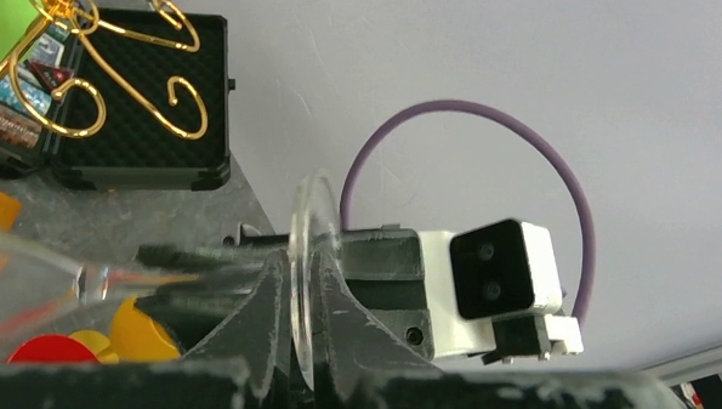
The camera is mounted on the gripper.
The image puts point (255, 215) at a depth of 38.1 inches.
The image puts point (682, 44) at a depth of 29.7 inches.
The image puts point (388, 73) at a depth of 35.7 inches.
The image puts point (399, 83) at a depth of 35.6 inches.
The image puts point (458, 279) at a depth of 9.9 inches.
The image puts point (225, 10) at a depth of 39.4 inches.
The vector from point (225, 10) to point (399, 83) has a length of 15.3 inches.
